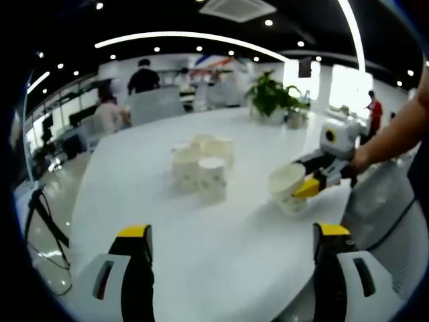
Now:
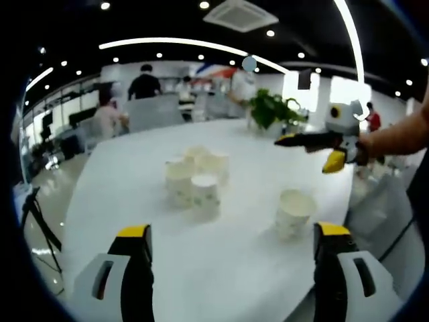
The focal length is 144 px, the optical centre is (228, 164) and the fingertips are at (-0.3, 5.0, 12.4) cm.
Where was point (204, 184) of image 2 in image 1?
[212, 166]
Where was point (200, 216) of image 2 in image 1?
[207, 198]
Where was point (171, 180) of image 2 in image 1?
[179, 164]
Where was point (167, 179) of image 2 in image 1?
[175, 164]
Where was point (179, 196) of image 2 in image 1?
[186, 180]
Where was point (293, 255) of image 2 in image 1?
[296, 237]
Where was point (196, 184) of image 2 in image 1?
[203, 167]
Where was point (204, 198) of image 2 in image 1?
[211, 180]
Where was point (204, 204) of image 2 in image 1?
[211, 186]
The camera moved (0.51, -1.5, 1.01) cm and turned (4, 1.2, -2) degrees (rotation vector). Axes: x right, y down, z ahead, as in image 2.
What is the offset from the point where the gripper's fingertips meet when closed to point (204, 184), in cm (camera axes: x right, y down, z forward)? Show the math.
In image 1: (212, 166)
Lens distortion: small
Corrected for the turn = (212, 166) rotated by (-4, -1.2, 2) degrees = (209, 175)
Shift in y = 175 - 184 = -9 px, too small to triangulate
Depth by eye: about 25.0 cm
Right of the camera = (x - centre x) * depth / focal length = (204 - 228) * 25.0 / 144 = -4.2 cm
Down from the camera = (y - centre y) * depth / focal length = (184 - 164) * 25.0 / 144 = 3.5 cm
From the fingertips = (right, down, depth) - fingertips = (-4.2, 3.5, 25.0) - (-0.3, 5.0, 12.4) = (-3.9, -1.5, 12.6) cm
Between the fingers? no
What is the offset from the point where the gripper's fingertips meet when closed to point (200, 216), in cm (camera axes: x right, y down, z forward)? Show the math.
In image 1: (207, 198)
Lens distortion: small
Corrected for the turn = (207, 198) rotated by (-4, -1.2, 2) degrees = (202, 208)
Shift in y = 208 - 216 = -8 px, too small to triangulate
Depth by eye: about 27.4 cm
Right of the camera: about -5.7 cm
Down from the camera: about 10.4 cm
From the fingertips = (right, down, depth) - fingertips = (-5.7, 10.4, 27.4) - (-0.3, 5.0, 12.4) = (-5.4, 5.4, 15.0) cm
Between the fingers? no
